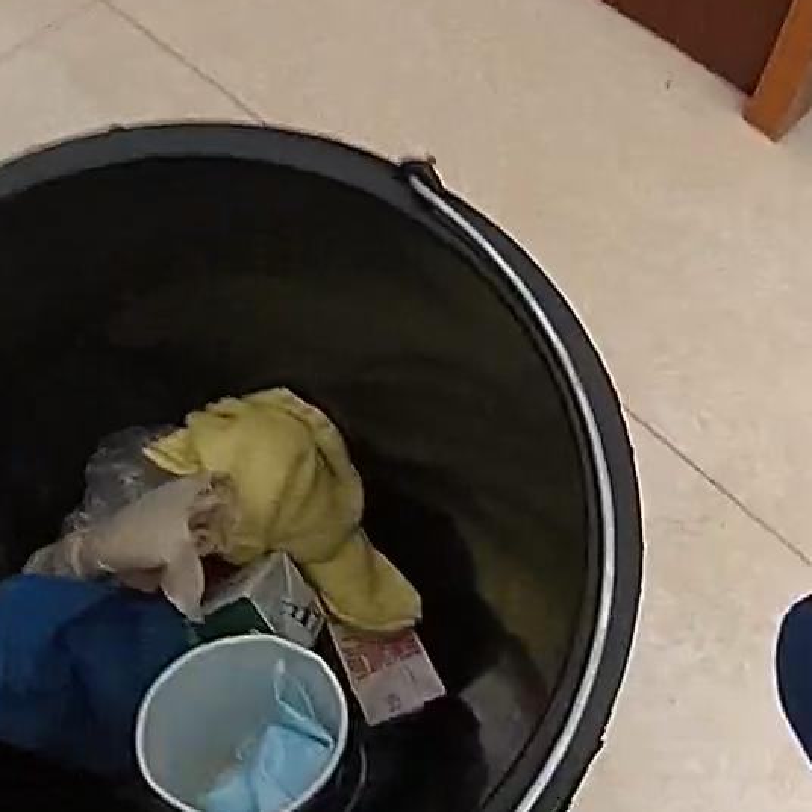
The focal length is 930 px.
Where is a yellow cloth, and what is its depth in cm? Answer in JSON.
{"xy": [279, 447], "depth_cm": 35.0}
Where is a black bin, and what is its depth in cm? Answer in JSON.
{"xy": [102, 284], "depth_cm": 31.0}
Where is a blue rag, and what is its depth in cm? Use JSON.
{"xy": [85, 646], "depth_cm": 30.5}
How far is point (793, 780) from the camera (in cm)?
39.2
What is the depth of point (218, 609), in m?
0.327
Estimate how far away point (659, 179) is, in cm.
58.8
